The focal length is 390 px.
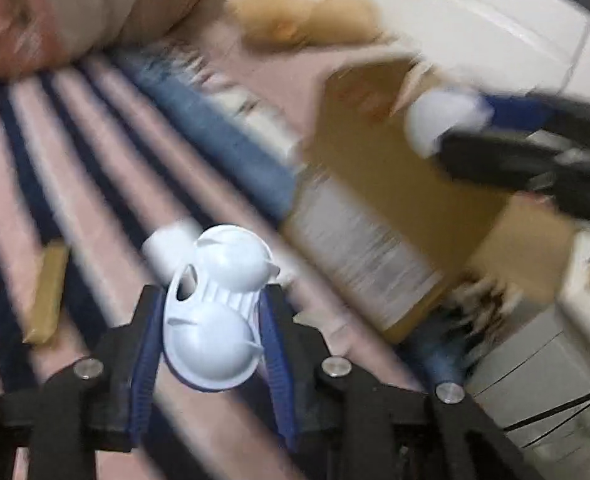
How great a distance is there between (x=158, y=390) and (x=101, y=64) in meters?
0.540

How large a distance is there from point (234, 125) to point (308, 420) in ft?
1.509

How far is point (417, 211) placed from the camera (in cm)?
24.5

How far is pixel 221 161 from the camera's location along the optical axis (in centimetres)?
42.3

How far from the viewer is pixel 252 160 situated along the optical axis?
1.447 feet

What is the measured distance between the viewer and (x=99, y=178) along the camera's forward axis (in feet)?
1.135

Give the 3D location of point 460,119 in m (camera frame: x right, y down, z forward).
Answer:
(0.064, -0.042, 0.129)

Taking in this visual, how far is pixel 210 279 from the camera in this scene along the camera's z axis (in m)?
0.121

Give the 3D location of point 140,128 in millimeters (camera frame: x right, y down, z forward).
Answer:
(-187, -137, 429)

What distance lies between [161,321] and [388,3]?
0.883 m

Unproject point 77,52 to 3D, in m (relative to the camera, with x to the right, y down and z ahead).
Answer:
(-0.338, -0.299, 0.489)

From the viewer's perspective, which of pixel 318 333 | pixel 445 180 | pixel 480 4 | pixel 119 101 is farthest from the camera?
pixel 480 4

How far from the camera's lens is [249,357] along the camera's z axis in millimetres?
112

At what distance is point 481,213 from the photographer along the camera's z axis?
212 mm

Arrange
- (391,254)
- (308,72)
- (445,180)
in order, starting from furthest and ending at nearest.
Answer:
(308,72)
(391,254)
(445,180)

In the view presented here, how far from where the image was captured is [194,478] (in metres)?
0.197

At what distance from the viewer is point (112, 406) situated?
0.223 feet

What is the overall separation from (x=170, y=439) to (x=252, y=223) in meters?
0.217

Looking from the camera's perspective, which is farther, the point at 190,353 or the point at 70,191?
the point at 70,191

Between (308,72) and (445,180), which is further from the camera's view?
(308,72)

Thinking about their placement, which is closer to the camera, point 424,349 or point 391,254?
point 391,254

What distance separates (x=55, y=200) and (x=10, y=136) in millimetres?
140

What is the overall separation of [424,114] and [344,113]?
127mm
